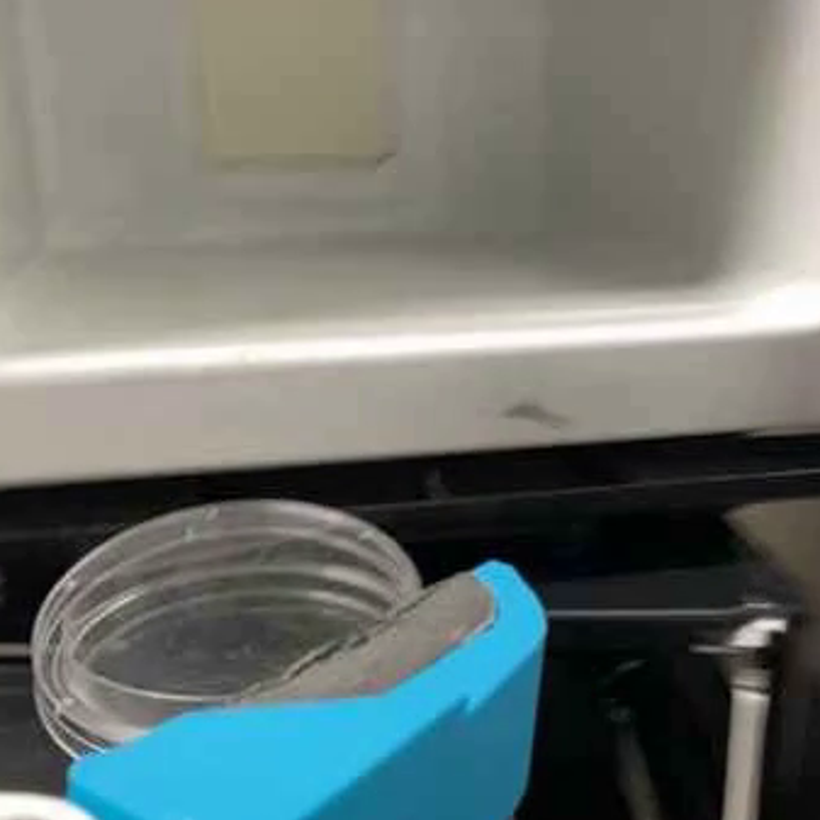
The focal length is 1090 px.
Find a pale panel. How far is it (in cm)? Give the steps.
Pixel: (293, 23)
Edge pixels: (195, 21), (385, 21)
Apparent size = 385 - 195 = 190 px
True size ≈ 9.5 cm
Depth = focal length * true size / apparent size = 1090 * 9.5 / 190 = 54.5 cm
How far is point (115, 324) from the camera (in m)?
0.359
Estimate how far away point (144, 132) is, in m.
0.548
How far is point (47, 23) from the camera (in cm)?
52.3
